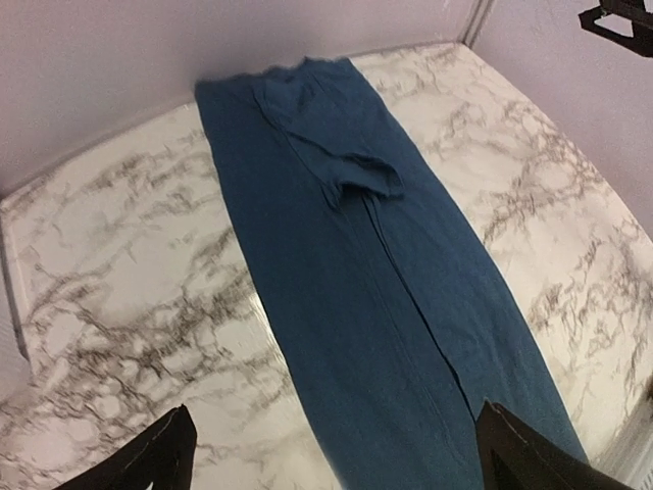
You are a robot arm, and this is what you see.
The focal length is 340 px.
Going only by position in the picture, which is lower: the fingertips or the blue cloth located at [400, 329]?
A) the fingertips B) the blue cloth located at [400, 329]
A

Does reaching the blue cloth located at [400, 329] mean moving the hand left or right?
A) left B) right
B

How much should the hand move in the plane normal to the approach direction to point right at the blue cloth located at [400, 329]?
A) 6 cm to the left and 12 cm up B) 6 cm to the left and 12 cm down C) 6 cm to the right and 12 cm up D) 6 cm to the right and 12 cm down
D

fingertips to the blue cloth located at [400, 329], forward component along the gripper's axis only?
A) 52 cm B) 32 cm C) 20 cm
C

